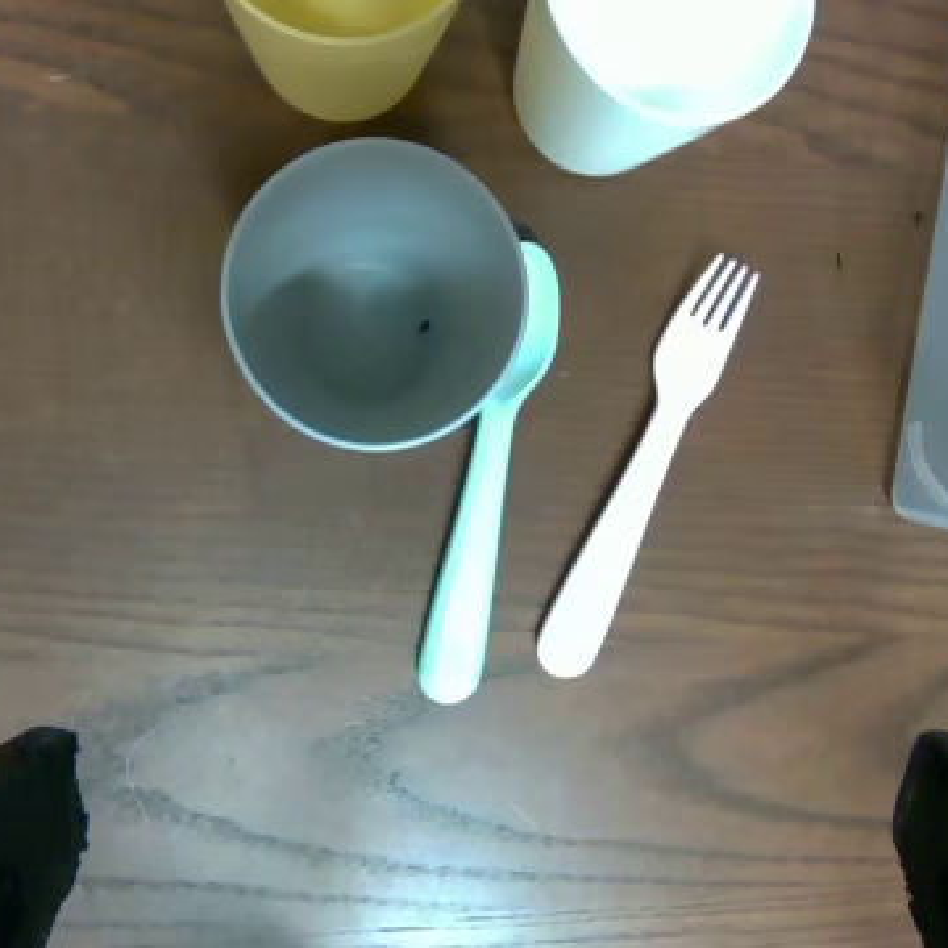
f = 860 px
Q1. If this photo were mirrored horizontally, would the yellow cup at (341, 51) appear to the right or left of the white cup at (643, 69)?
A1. right

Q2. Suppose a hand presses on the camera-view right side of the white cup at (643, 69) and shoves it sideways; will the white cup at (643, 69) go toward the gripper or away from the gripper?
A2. toward the gripper

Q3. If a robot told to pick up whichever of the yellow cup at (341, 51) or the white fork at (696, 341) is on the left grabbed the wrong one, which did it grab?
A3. the white fork

